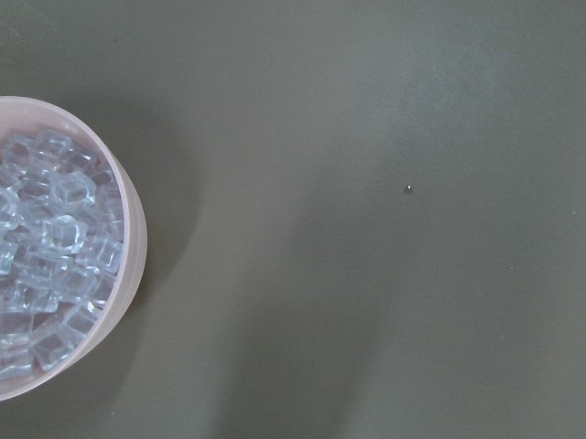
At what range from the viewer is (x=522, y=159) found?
339 millimetres

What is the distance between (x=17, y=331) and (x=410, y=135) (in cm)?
33.4

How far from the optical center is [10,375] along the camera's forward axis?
0.292m

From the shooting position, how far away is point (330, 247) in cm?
34.5

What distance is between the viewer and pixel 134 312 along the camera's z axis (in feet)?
1.166

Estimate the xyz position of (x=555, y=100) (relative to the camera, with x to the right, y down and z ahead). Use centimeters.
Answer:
(21.3, -9.6, 34.4)

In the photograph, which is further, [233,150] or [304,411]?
[233,150]

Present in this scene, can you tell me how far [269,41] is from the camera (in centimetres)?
38.3

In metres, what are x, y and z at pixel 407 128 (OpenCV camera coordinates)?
(0.095, -0.075, 0.354)

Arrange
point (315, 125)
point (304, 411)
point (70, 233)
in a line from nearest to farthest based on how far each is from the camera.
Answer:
point (70, 233)
point (304, 411)
point (315, 125)

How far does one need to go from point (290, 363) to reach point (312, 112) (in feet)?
0.690

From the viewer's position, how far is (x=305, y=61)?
37.6cm

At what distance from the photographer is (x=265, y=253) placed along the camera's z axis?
13.80 inches

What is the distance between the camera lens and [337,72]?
0.370 meters

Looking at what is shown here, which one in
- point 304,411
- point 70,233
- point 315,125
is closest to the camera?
point 70,233

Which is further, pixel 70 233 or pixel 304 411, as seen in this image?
pixel 304 411

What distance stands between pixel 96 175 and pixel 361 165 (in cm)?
20.9

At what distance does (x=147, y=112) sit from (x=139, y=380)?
232 millimetres

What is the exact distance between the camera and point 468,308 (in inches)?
12.78

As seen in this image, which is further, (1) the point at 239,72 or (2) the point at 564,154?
(1) the point at 239,72

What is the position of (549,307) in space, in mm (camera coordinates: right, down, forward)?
(193, 68, 318)

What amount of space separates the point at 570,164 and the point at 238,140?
10.68 inches

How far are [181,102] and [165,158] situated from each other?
54 mm
